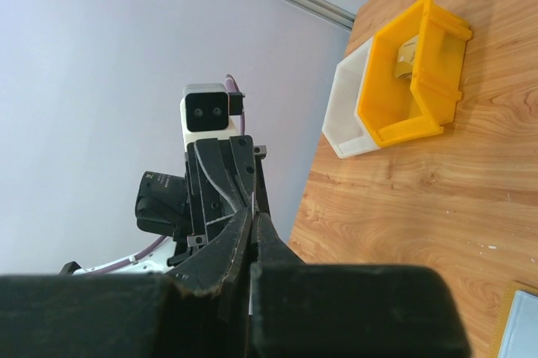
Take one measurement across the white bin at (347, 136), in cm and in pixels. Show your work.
True span ≈ 18.8 cm
Opposite edges: (345, 57), (351, 156)
Span in the image = √((351 - 345)² + (156 - 57)²) = 99 px
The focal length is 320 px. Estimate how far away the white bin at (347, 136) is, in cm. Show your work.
Distance from the camera = focal length × true span / span in the image = 320 × 18.8 / 99 = 60.8 cm
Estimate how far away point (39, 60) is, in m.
0.71
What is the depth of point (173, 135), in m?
0.79
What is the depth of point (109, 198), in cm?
76.6
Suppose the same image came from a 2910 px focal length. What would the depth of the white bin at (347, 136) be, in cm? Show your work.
Distance from the camera = focal length × true span / span in the image = 2910 × 18.8 / 99 = 552.6 cm
